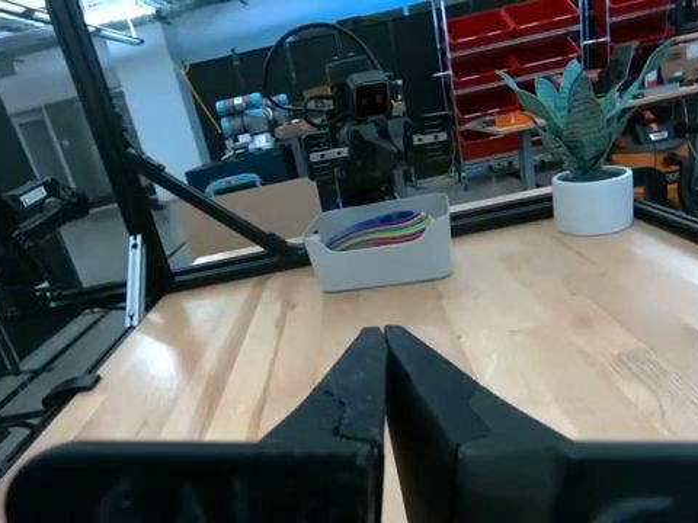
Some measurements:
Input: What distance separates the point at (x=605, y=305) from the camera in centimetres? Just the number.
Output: 46
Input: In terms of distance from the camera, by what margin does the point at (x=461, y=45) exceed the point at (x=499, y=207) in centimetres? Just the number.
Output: 262
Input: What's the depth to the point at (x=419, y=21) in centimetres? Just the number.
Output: 329
